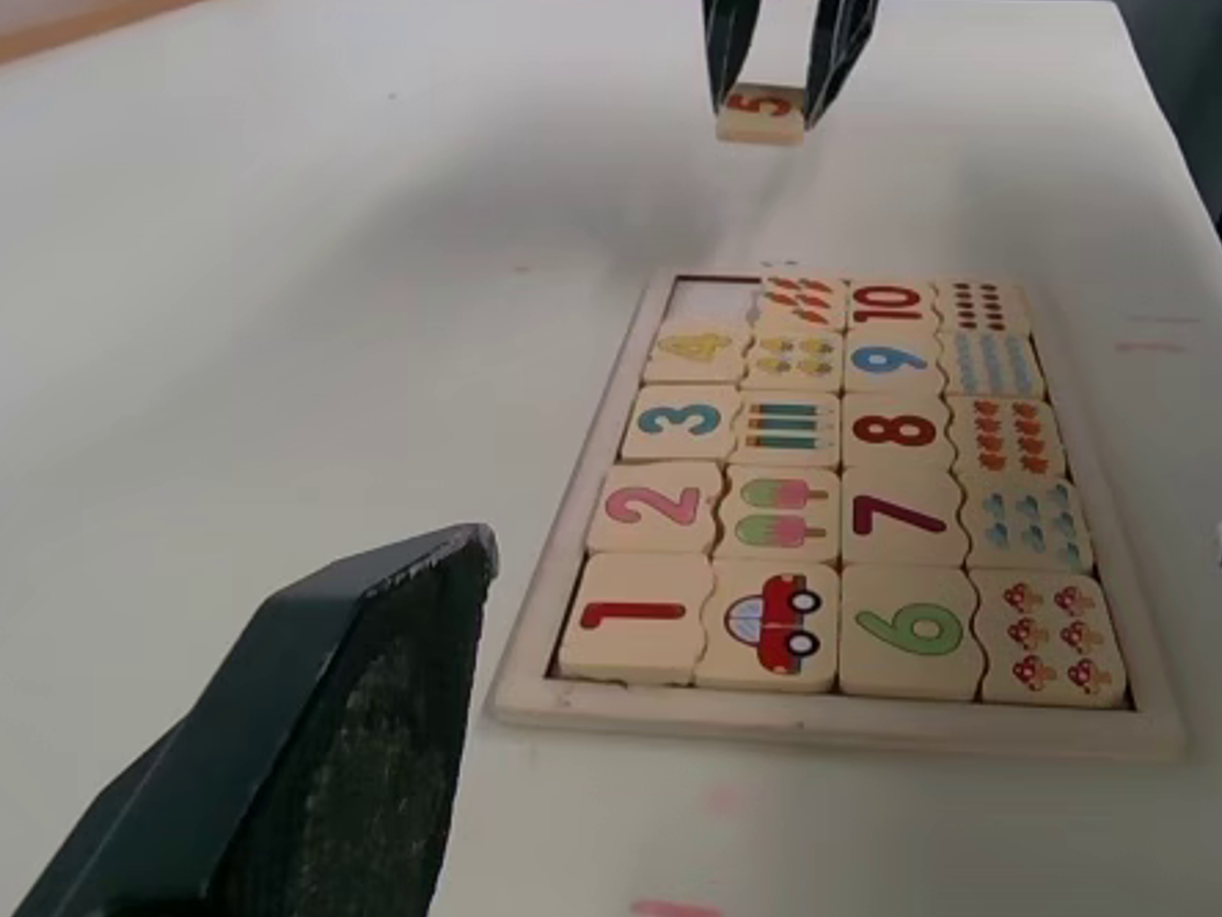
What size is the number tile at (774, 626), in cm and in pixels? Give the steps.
Actual size: about 2.7 cm
Opposite edges: (704, 624), (836, 628)
Size in pixels = sqrt((836 - 704)^2 + (628 - 624)^2) = 132 px
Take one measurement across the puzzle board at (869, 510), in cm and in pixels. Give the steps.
Actual size: about 13.1 cm
Opposite edges: (566, 496), (1119, 522)
Size in pixels = sqrt((1119 - 566)^2 + (522 - 496)^2) = 554 px
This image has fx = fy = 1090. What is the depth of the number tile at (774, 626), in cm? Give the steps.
Depth = focal length * actual size / size in pixels = 1090 * 2.7 / 132 = 22.3 cm
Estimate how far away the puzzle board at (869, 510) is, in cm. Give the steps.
Depth = focal length * actual size / size in pixels = 1090 * 13.1 / 554 = 25.8 cm
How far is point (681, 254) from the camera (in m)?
0.385
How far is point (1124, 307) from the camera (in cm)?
35.5
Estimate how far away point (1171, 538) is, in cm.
25.4
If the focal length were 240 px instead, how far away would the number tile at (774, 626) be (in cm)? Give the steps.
Depth = focal length * actual size / size in pixels = 240 * 2.7 / 132 = 4.9 cm
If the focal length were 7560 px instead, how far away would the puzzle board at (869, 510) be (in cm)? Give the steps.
Depth = focal length * actual size / size in pixels = 7560 * 13.1 / 554 = 178.8 cm
